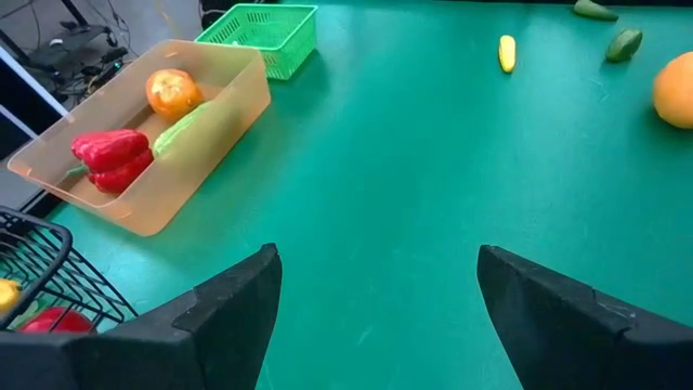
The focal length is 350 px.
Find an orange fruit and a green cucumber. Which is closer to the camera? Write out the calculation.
Orange fruit: at (675, 77), depth: about 30.8 cm
Green cucumber: at (626, 41), depth: about 38.0 cm
Compare the depths: 30.8 < 38.0
Closer: orange fruit
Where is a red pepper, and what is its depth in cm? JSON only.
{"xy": [114, 152], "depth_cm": 37.7}
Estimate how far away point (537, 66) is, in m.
0.413
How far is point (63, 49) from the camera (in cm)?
259.9
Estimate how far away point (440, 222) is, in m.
0.311
